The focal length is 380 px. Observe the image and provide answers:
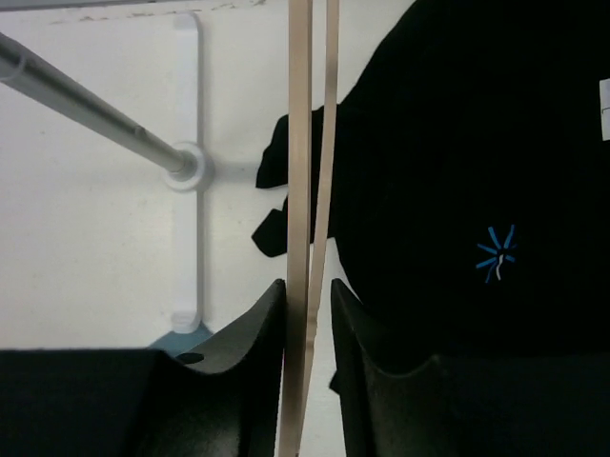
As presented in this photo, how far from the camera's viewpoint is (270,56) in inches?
17.67

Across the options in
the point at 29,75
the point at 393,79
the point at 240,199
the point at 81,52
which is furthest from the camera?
the point at 81,52

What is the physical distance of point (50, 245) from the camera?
0.466 meters

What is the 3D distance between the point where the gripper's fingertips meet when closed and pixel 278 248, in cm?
28.0

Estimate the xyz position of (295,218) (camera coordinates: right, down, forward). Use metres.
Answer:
(-0.006, -0.006, 0.133)

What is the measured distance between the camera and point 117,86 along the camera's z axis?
469mm

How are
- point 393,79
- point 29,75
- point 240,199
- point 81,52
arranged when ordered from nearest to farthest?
point 29,75
point 393,79
point 240,199
point 81,52

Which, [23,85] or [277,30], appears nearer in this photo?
[23,85]

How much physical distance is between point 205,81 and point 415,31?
0.249 meters

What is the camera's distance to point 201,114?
448 mm

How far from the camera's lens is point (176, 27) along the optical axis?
1.453 feet

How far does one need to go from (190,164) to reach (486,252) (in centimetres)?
31.2

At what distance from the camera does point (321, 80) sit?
437 mm

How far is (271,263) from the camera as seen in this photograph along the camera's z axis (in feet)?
1.426

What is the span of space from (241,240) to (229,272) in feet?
0.133

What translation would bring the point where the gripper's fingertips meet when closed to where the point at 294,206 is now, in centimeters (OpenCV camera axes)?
(-0.5, -2.8, -1.6)

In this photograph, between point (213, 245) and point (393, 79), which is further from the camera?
point (213, 245)

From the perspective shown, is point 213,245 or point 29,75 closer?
point 29,75

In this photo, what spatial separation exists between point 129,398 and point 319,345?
0.408 meters

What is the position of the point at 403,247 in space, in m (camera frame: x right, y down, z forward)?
(0.087, 0.012, 0.360)

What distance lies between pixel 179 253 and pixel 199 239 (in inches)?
1.08

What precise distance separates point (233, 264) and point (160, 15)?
0.328 metres

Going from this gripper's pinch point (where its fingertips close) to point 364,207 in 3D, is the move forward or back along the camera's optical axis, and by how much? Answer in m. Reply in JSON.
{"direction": "forward", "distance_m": 0.209}

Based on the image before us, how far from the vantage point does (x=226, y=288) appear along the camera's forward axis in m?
0.438

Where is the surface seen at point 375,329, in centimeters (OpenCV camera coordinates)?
(1.6, 2.4, 9.4)

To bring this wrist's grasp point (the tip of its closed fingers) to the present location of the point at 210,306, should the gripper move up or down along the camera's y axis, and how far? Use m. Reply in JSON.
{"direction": "down", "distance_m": 0.066}

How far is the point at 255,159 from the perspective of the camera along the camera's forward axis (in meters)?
0.444
